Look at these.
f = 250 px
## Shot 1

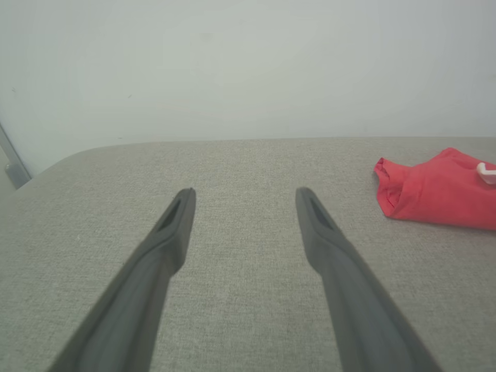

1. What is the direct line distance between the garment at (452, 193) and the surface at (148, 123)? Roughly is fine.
Around 25 inches.
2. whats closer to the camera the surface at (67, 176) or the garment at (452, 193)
the garment at (452, 193)
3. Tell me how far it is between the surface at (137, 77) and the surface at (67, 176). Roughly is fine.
I get 12 inches.
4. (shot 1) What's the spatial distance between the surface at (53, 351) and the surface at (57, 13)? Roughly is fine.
About 26 inches, straight-line.
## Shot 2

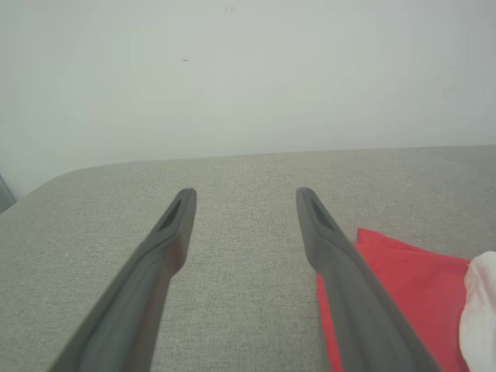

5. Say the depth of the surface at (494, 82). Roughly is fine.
The camera is 23 inches from the surface at (494, 82).
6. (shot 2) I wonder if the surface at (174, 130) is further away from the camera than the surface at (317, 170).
Yes.
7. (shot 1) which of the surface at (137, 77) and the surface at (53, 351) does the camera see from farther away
The surface at (137, 77) is further.
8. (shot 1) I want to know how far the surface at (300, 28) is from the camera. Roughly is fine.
The depth is 20 inches.
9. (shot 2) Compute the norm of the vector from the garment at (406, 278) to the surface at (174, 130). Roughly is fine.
That's roughly 23 inches.
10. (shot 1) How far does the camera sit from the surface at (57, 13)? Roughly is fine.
The surface at (57, 13) sits about 21 inches away.
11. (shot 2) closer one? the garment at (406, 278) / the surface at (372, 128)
Should be the garment at (406, 278).
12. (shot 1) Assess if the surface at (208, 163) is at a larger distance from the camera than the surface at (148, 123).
No.
